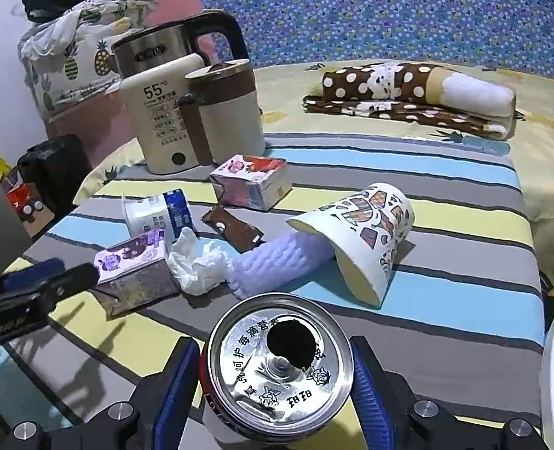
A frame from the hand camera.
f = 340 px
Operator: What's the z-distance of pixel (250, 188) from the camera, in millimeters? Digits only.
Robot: 329
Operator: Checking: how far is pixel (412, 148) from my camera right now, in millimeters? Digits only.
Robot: 400
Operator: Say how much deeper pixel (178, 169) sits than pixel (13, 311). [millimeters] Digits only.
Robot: 332
